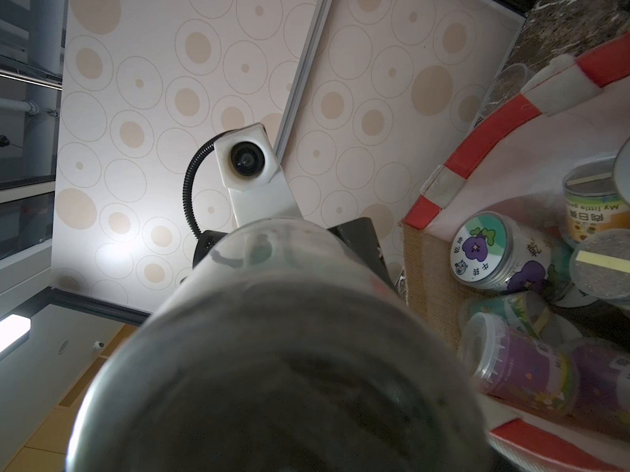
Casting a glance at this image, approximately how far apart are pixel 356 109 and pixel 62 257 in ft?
2.858

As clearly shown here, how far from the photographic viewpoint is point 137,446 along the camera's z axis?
57mm

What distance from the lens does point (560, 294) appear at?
30.6 cm

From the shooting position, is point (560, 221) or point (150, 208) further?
point (150, 208)

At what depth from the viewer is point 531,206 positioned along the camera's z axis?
1.080ft

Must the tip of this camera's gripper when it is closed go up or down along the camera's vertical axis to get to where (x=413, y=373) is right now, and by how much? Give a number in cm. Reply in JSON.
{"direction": "up", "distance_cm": 2.5}

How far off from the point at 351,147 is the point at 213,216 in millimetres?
404

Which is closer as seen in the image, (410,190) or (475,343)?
(475,343)

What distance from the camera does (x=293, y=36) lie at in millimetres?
599

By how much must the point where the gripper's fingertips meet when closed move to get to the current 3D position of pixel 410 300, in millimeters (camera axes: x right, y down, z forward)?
(112, 16, 207)

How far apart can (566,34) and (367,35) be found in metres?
0.355

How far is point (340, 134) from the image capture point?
68.1 cm

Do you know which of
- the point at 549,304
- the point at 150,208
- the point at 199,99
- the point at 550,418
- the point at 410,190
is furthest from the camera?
the point at 410,190

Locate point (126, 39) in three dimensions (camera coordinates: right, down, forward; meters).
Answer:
(-0.418, -0.407, 0.544)

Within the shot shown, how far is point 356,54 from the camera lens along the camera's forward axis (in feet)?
2.075

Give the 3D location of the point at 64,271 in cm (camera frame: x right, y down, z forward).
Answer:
(-70.5, 9.4, 67.6)

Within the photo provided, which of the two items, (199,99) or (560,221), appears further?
(199,99)

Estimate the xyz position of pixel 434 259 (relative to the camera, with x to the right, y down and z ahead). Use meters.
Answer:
(0.148, 0.028, 0.348)

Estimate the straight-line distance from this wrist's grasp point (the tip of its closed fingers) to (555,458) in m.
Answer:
0.170

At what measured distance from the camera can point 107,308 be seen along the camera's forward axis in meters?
0.704

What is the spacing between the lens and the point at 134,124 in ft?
1.954

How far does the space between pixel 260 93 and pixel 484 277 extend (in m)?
0.576

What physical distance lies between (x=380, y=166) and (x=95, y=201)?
756mm

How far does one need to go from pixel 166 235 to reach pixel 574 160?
779mm

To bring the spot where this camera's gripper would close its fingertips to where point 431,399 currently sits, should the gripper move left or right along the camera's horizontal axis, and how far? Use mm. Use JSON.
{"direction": "right", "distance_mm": 35}

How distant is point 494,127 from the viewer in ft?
0.936

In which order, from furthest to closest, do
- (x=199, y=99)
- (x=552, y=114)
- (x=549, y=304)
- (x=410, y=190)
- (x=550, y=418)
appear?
(x=410, y=190), (x=199, y=99), (x=549, y=304), (x=552, y=114), (x=550, y=418)
